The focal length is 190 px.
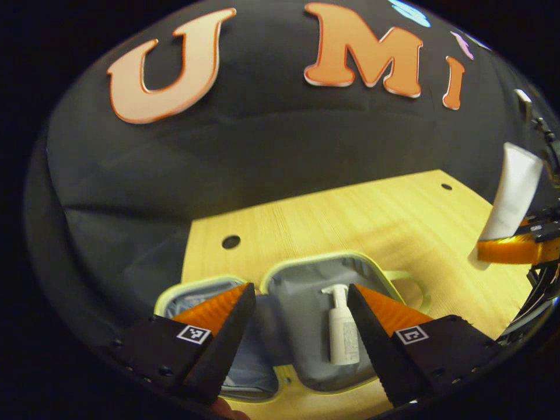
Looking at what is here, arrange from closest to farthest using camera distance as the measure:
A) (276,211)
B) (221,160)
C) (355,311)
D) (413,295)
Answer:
(355,311) < (413,295) < (221,160) < (276,211)

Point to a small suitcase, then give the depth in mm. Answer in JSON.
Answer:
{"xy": [308, 273], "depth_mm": 363}

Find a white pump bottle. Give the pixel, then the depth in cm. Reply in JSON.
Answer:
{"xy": [342, 329], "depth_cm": 22.7}

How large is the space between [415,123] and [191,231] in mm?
812

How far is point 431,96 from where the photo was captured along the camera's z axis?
320mm

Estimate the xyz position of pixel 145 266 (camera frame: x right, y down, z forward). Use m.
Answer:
(-0.503, 0.226, 0.527)

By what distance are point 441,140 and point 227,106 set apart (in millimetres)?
677

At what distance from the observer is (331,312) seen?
27.0 centimetres

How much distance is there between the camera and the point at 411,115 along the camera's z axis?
387 mm

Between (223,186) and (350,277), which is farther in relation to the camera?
(223,186)

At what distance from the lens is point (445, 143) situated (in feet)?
1.404

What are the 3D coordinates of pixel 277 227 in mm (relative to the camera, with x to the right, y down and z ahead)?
(-8, 57, 542)

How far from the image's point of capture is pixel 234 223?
57.5 cm

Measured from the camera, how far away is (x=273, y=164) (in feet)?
1.609

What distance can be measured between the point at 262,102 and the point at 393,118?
1.223 feet

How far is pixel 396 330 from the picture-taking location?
0.064 m

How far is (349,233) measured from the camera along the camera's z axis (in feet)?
1.577

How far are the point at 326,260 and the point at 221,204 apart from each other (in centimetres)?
36.3

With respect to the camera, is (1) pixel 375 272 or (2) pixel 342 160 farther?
(2) pixel 342 160

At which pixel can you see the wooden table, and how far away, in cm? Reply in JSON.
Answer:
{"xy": [373, 215], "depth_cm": 51.1}
